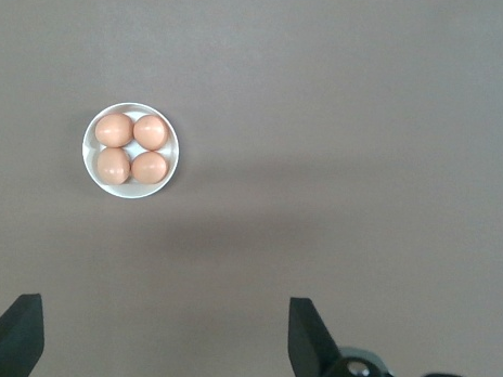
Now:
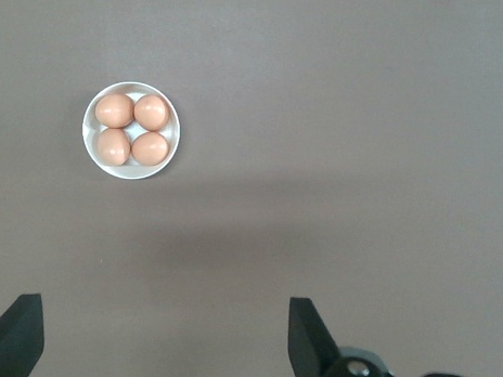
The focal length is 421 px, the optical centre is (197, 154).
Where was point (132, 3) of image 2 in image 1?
[131, 23]
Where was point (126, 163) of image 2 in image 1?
[125, 181]
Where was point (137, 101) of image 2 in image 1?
[136, 121]
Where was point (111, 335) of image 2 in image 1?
[111, 348]
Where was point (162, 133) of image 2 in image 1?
[161, 152]
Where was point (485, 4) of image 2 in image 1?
[482, 23]
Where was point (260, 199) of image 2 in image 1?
[259, 216]
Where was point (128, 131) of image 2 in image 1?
[128, 150]
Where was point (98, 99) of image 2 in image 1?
[97, 119]
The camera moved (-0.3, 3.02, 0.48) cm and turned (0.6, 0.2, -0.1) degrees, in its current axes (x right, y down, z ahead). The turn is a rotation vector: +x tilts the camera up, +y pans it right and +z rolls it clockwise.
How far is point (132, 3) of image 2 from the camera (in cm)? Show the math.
Match in image 1: (131, 23)
Lens distortion: small
Corrected for the turn = (131, 23) rotated by (-0.6, -0.2, 0.1) degrees = (130, 28)
Disparity in y = 28 - 3 = 25 px
Pixels from centre = 28 - 154 = -126 px
Depth = (focal length * move down - pixels from centre * move ahead) / disparity = (421 * 3.02 - (-126) * 0.48) / 25 = (1271.42 - (-60.48)) / 25 = 1331.9 / 25 = 53.3 cm
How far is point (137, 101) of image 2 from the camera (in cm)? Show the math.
Match in image 1: (136, 121)
Lens distortion: small
Corrected for the turn = (136, 121) rotated by (-0.6, -0.2, 0.1) degrees = (135, 125)
Disparity in y = 125 - 101 = 24 px
Pixels from centre = 125 - 154 = -29 px
Depth = (focal length * move down - pixels from centre * move ahead) / disparity = (421 * 3.02 - (-29) * 0.48) / 24 = (1271.42 - (-13.92)) / 24 = 1285.34 / 24 = 53.6 cm
